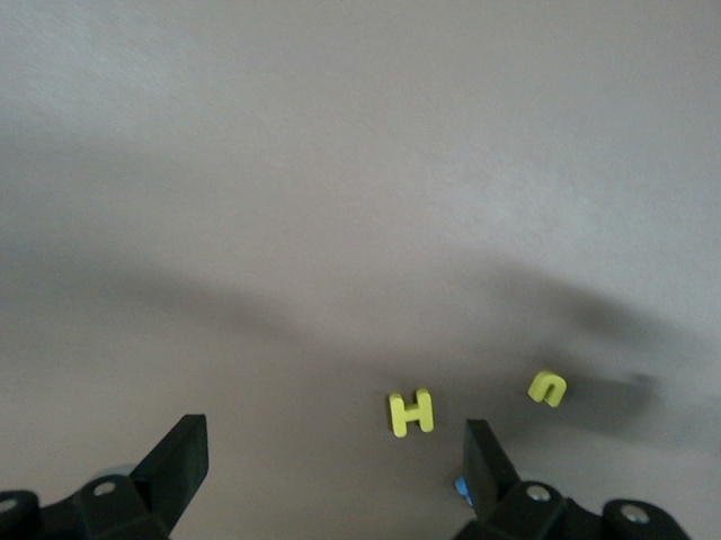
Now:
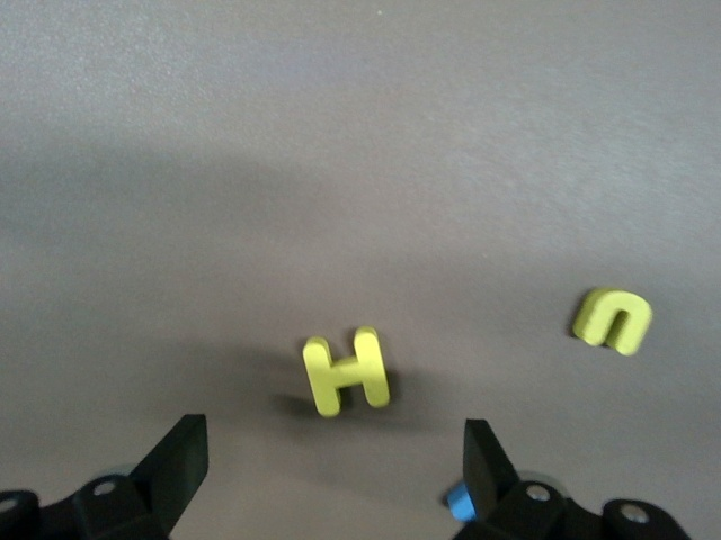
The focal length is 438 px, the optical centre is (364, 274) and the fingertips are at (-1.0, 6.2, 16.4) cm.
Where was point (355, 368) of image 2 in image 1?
[416, 410]
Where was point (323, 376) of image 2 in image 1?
[400, 415]
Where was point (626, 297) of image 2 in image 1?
[555, 378]
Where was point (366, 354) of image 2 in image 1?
[423, 403]
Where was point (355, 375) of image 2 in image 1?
[416, 414]
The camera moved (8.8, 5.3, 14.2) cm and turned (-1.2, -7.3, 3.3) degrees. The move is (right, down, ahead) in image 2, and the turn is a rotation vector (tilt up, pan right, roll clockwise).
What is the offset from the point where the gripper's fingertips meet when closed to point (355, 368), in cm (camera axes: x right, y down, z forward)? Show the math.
Same point in image 1: (416, 410)
Lens distortion: small
Without the rotation = (416, 410) rotated by (1.2, 7.3, -3.3) degrees = (481, 398)
Parallax in x = 481 - 355 = 126 px
Pixels from centre = 481 - 364 = 117 px
Depth = (focal length * move right - pixels from centre * move ahead) / parallax = (438 * 8.8 - 117 * 14.2) / 126 = (3854.4 - 1661.4) / 126 = 2193 / 126 = 17.4 cm
Right of the camera = (x - centre x) * depth / focal length = (355 - 364) * 17.4 / 438 = -0.4 cm
Down from the camera = (y - centre y) * depth / focal length = (368 - 274) * 17.4 / 438 = 3.7 cm
Offset = (right, down, depth) - fingertips = (-0.4, 3.7, 17.4) - (-1.0, 6.2, 16.4) = (0.6, -2.5, 1.0) cm
Between the fingers? no
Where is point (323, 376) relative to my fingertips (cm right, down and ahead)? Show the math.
Same point in image 1: (400, 415)
Lens distortion: small
Without the rotation = (400, 415) rotated by (1.2, 7.3, -3.3) degrees = (465, 404)
Parallax in x = 465 - 323 = 142 px
Pixels from centre = 465 - 364 = 101 px
Depth = (focal length * move right - pixels from centre * move ahead) / parallax = (438 * 8.8 - 101 * 14.2) / 142 = (3854.4 - 1434.2) / 142 = 2420.2 / 142 = 17.0 cm
Right of the camera = (x - centre x) * depth / focal length = (323 - 364) * 17.0 / 438 = -1.6 cm
Down from the camera = (y - centre y) * depth / focal length = (376 - 274) * 17.0 / 438 = 4.0 cm
Offset = (right, down, depth) - fingertips = (-1.6, 4.0, 17.0) - (-1.0, 6.2, 16.4) = (-0.6, -2.2, 0.6) cm
Between the fingers? no
